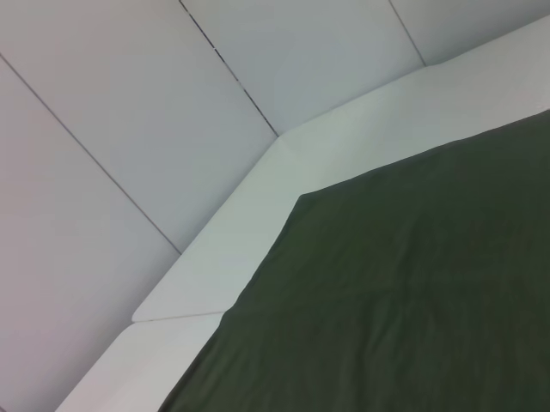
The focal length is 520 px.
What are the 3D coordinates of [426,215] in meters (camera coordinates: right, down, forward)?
(0.160, 0.009, 0.569)

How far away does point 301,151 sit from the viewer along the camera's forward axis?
1.035m

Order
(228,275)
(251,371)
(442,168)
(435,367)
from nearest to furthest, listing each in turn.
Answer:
(435,367) → (251,371) → (442,168) → (228,275)

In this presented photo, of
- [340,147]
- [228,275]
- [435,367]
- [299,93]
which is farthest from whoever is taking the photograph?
[299,93]

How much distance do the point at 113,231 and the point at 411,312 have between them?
64.3 centimetres

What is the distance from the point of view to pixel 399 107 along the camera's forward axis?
2.916 feet

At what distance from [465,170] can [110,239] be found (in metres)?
0.628

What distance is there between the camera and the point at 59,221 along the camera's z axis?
2.908 feet

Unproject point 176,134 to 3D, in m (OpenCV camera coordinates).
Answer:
(-0.208, -0.149, 1.051)

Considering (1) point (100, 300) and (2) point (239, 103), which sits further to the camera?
(2) point (239, 103)

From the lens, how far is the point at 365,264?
0.566 meters

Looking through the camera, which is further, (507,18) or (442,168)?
(507,18)

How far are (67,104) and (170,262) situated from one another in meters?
0.341

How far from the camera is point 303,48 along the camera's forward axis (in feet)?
3.417

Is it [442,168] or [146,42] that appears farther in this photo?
[146,42]

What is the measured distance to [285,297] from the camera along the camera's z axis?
2.029ft

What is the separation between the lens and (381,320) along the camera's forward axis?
0.475 metres

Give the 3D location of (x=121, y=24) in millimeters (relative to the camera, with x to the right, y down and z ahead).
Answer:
(-299, -348, 993)

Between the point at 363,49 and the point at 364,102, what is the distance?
0.100 meters

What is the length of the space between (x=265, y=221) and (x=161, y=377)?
0.991 feet

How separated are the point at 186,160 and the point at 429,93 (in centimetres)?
48.9

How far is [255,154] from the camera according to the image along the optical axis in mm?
1181

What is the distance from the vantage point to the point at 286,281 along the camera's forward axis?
647 mm
